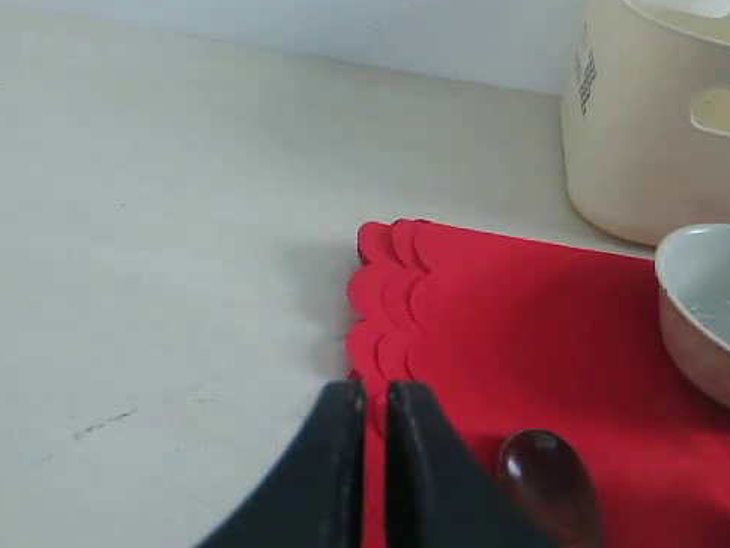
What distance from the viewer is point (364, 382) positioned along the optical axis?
1.100ft

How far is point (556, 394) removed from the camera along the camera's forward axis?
0.346 meters

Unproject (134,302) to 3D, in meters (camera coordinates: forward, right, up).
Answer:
(0.376, -0.116, -0.014)

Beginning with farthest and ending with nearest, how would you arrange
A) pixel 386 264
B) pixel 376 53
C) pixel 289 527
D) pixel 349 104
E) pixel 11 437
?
pixel 376 53
pixel 349 104
pixel 386 264
pixel 11 437
pixel 289 527

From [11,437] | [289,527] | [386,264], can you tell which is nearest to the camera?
[289,527]

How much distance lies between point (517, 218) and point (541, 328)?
12.0 centimetres

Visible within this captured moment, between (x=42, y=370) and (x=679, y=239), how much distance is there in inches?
12.62

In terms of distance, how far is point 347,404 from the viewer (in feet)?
0.347

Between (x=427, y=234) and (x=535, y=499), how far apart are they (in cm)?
18.2

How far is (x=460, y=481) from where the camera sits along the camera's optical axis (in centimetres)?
8.6

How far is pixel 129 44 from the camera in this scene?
0.620 metres

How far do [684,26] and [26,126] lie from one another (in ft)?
1.677

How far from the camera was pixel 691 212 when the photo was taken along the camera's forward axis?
434 mm

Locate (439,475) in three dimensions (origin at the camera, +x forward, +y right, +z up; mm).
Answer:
(87, 9, -23)

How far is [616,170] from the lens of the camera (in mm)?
440

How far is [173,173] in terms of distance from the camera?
0.474 metres

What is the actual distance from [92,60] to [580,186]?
389mm

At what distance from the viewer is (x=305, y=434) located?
9.7cm

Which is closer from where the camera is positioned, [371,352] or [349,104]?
[371,352]

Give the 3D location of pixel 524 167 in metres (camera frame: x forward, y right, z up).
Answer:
(0.538, 0.117, 0.078)

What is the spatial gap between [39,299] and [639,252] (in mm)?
347

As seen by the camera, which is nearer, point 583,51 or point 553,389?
point 553,389

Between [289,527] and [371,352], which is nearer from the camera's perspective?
[289,527]
